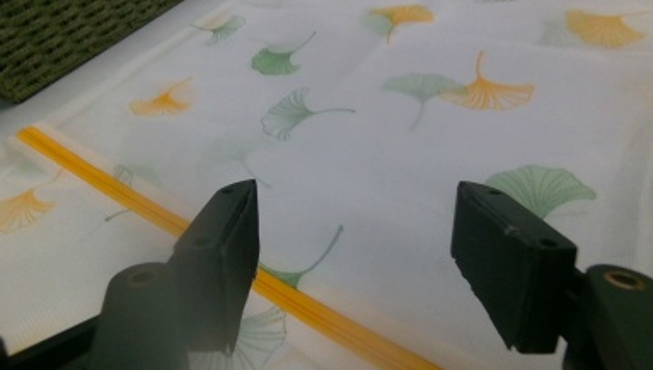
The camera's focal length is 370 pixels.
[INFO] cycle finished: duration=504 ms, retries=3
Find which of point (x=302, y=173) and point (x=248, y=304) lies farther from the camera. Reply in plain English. Looks like point (x=302, y=173).
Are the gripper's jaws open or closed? The gripper's jaws are open, with a gap between them.
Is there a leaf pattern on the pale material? Yes, fan-shaped leaves
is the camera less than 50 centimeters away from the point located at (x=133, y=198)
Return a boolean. true
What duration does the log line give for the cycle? The log line gives a duration of 504 ms.
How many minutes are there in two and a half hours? 150 minutes
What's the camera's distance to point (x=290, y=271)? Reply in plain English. Around 17.2 centimeters.
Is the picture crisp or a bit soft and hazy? A bit soft and hazy
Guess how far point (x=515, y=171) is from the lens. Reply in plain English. Around 18.7 centimeters.
